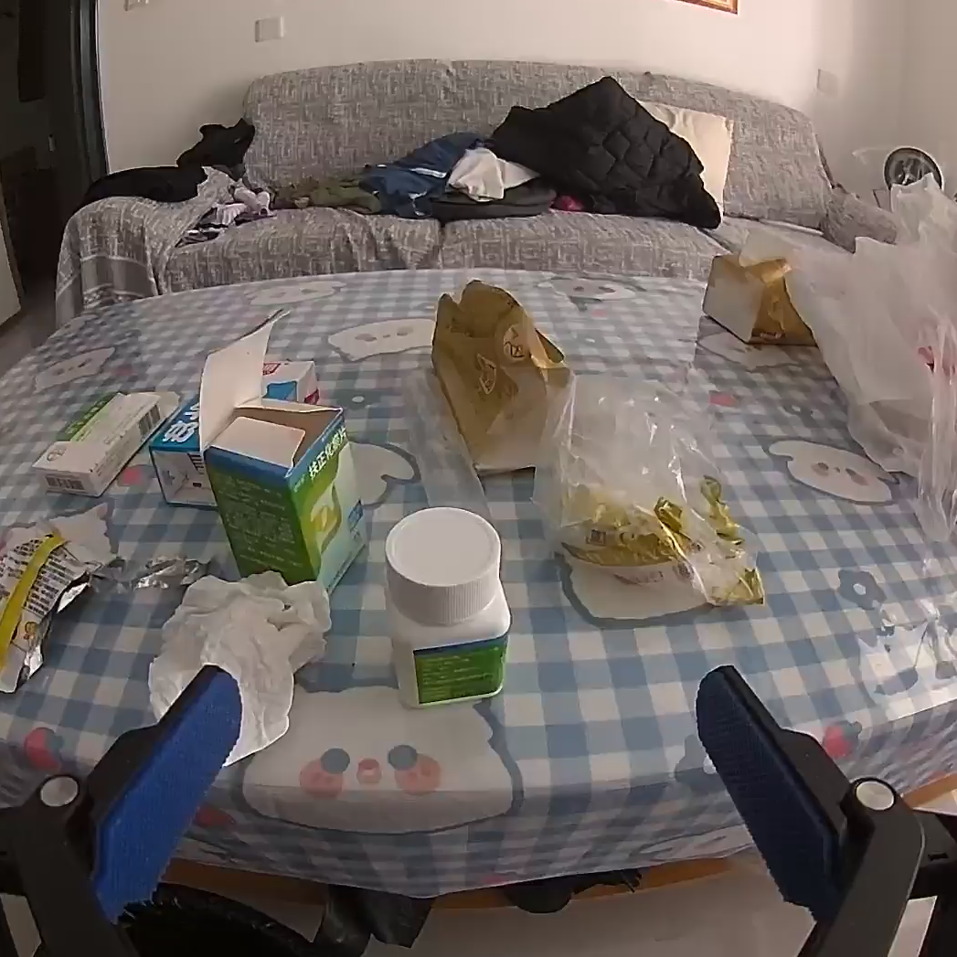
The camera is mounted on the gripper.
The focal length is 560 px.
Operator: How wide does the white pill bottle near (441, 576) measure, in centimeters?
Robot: I'd put it at 4 centimeters.
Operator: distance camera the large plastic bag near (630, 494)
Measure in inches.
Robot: The camera is 9 inches from the large plastic bag near (630, 494).
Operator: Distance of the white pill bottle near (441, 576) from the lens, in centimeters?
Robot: It's roughly 17 centimeters from the lens.
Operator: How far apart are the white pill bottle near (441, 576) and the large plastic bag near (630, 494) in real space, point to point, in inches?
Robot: It's about 4 inches.
